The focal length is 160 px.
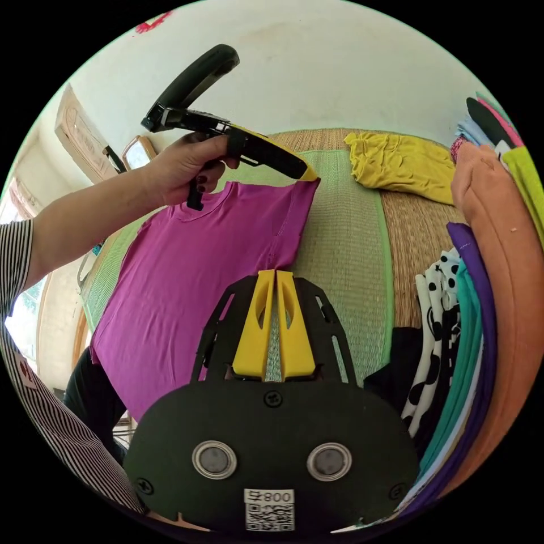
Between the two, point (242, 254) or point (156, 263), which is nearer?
point (242, 254)

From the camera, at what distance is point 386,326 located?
148mm

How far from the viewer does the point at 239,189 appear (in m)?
0.33

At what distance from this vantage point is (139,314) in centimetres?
26.9

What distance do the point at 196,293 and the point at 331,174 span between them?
349mm

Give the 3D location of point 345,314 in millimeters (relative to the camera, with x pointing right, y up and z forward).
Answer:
(82, -44, 168)

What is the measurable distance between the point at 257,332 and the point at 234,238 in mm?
230

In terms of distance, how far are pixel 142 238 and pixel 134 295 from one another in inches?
9.34

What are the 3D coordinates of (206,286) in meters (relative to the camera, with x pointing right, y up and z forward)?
(-0.110, -0.016, 0.245)

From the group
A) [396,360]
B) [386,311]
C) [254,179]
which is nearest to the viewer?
[396,360]

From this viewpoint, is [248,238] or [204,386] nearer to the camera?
[204,386]

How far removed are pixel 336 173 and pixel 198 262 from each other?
332mm

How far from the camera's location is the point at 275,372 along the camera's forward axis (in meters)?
0.16

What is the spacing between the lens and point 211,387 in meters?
0.05

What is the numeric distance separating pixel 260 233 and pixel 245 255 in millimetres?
47

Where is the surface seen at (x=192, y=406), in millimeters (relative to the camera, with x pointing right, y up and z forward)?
(-28, -44, 39)

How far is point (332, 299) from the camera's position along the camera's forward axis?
18.0 cm

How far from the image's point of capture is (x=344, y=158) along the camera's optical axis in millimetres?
296

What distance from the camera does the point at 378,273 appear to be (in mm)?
177

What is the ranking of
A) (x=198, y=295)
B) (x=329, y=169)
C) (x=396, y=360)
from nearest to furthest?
(x=396, y=360) → (x=198, y=295) → (x=329, y=169)

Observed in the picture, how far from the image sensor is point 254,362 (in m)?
0.06

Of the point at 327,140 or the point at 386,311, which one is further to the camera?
the point at 327,140

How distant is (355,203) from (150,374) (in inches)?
18.15
